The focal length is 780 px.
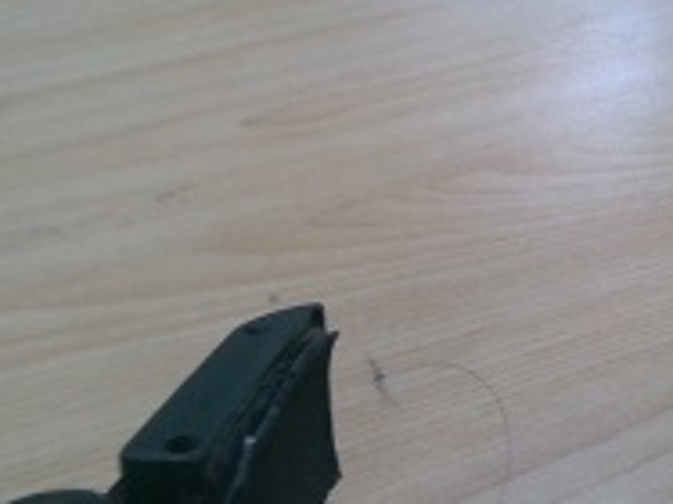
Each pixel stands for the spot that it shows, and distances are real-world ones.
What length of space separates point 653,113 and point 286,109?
0.131m

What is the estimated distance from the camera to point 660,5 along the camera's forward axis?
0.316 m

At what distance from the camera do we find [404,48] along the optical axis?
1.012 feet

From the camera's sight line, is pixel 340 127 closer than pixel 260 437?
No

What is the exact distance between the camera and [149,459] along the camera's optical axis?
0.070m

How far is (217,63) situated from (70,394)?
0.474 ft

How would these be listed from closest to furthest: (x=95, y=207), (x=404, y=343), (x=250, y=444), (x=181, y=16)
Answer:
(x=250, y=444)
(x=404, y=343)
(x=95, y=207)
(x=181, y=16)

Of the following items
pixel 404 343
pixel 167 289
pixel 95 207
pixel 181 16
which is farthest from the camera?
pixel 181 16

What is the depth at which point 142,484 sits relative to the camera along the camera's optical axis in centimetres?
7.1

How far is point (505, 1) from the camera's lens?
325 millimetres

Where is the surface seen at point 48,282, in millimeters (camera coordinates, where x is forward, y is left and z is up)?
(246, 81, -10)

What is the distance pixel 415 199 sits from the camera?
0.253m

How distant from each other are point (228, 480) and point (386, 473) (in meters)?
0.124

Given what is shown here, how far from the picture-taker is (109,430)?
0.209 metres

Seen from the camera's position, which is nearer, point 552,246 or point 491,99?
point 552,246

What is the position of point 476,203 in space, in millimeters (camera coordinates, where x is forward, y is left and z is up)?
(248, -45, 16)

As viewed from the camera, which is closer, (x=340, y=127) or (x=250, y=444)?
(x=250, y=444)

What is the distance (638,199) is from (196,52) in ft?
0.576

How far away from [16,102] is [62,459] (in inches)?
5.89

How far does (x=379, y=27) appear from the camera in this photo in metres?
0.320

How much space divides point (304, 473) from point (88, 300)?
0.161 m

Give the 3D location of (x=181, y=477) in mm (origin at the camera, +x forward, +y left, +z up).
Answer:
(69, 13, -19)

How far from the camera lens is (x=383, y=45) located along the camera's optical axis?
1.024 ft
